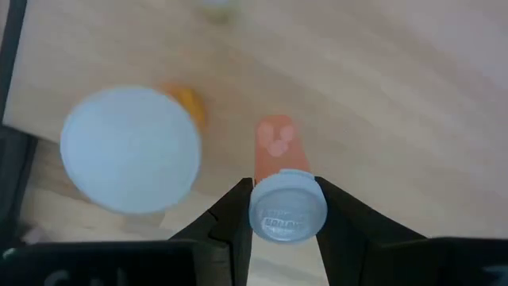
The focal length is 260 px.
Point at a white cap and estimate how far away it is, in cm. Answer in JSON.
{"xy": [288, 210], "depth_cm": 8.2}
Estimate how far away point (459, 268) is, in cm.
3.7
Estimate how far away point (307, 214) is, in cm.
8.2
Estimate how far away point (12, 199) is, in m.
0.186
